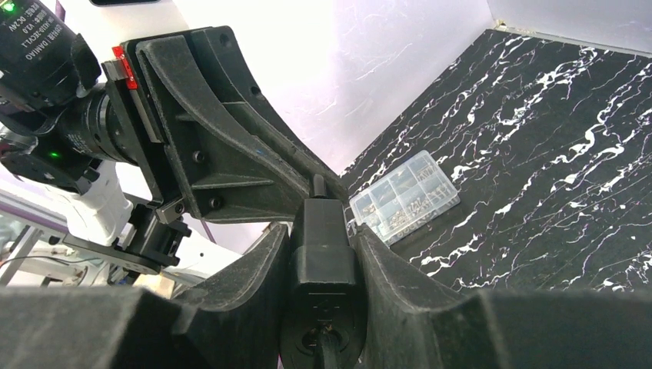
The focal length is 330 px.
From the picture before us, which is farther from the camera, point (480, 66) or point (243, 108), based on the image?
point (480, 66)

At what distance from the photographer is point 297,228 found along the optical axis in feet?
0.412

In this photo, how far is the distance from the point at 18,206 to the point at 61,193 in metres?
0.451

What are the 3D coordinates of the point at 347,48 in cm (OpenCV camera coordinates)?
(4.7, -31.7, 75.4)

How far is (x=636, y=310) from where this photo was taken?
33 mm

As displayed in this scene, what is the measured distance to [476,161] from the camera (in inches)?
25.88

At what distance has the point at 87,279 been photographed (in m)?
1.256

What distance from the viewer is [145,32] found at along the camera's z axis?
6.41 inches

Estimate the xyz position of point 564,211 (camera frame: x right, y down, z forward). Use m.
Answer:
(0.373, 0.036, 0.517)

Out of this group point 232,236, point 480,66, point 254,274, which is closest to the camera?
point 254,274

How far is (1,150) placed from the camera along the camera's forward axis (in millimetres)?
233

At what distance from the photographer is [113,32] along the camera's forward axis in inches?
6.10

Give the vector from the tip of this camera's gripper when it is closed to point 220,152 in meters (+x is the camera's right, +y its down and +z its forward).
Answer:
(-0.050, -0.037, 0.031)

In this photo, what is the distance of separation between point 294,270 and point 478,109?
2.395 feet

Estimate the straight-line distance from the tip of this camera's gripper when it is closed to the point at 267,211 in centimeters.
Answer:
4.6

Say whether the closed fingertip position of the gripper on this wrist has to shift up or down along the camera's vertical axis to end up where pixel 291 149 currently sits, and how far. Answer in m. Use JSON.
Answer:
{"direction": "up", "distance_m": 0.038}

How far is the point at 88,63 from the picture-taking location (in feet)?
0.632

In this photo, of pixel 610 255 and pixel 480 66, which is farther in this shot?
pixel 480 66

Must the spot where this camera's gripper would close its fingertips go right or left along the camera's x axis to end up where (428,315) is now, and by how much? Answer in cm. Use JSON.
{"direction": "right", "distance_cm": 2.2}

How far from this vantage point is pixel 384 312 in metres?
0.082

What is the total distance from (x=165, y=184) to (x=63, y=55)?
3.77 inches

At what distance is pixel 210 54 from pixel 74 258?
1.396 meters

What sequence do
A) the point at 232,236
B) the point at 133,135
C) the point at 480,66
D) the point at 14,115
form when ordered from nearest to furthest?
the point at 133,135, the point at 14,115, the point at 480,66, the point at 232,236

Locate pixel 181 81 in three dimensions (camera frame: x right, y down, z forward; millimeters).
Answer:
(-69, -51, 158)

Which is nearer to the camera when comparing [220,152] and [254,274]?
[254,274]

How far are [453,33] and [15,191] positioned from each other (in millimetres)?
1010

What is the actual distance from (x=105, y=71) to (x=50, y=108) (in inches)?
3.94
